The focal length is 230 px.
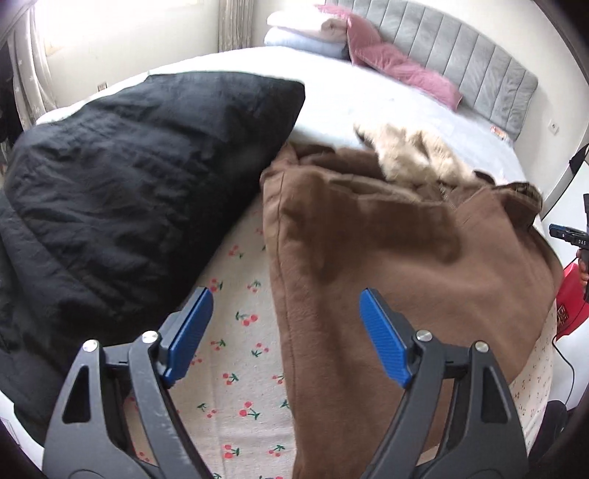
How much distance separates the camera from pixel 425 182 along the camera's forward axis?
0.857ft

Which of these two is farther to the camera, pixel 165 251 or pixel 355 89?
pixel 355 89

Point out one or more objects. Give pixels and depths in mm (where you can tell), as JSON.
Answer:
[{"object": "headboard", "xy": [459, 62]}, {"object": "bed", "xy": [368, 99], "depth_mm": 543}, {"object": "printed sheet", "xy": [235, 331], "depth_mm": 178}, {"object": "quilted jacket", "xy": [110, 177], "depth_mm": 145}, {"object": "coat", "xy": [387, 251], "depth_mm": 198}]

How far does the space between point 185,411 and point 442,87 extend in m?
1.466

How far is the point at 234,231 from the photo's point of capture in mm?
229

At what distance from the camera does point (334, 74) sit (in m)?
0.680

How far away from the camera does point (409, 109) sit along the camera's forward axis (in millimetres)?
566

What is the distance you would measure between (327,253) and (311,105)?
15.05 inches

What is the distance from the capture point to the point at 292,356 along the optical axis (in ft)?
0.432

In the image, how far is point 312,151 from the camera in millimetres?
274

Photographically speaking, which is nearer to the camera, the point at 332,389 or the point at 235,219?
the point at 332,389

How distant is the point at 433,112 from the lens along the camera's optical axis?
64.4 cm

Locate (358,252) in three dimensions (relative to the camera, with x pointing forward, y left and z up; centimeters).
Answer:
(19.5, -6.3, -1.7)

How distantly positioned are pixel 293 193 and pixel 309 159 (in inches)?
3.78

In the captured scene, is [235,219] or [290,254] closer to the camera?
[290,254]

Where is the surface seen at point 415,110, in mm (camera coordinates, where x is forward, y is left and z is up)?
(579, -419, 404)

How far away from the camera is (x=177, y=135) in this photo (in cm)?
19.7

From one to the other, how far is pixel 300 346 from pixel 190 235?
0.120 metres
